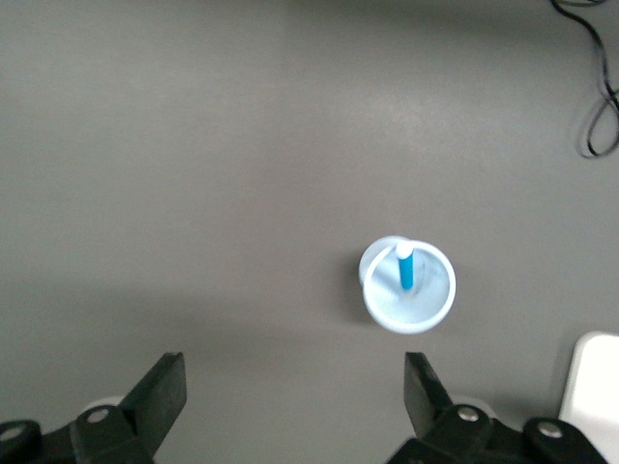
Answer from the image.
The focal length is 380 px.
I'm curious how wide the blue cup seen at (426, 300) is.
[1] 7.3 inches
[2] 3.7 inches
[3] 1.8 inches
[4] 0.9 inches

2

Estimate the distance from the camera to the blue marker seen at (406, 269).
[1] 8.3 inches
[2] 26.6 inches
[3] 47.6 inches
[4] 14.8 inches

4

